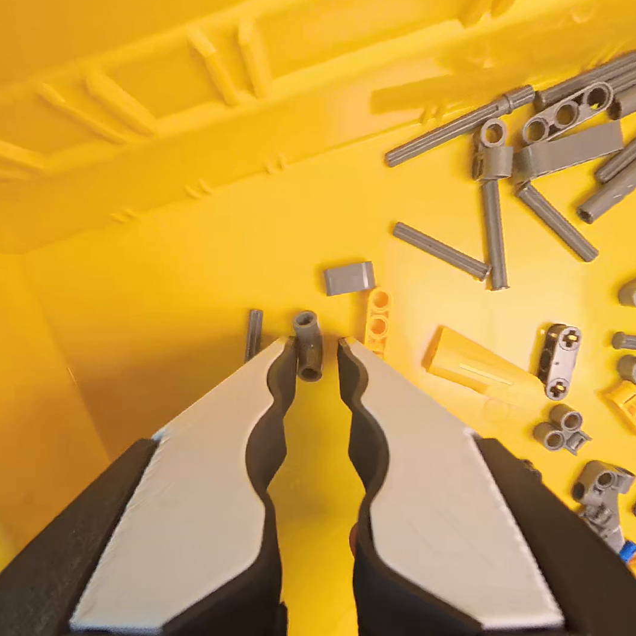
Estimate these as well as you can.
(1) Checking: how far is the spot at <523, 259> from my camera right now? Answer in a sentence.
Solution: Its depth is about 15.2 cm.
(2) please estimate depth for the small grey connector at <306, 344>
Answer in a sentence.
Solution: It's about 14.6 cm away.
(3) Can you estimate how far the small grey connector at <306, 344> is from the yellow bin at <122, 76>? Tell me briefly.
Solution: Approximately 8.4 cm.
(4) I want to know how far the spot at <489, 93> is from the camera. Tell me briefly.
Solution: Close to 14.3 cm.
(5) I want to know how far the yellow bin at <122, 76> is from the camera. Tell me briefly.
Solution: 8.1 cm, roughly.
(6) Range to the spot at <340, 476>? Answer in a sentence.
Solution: I'd say 16.1 cm.
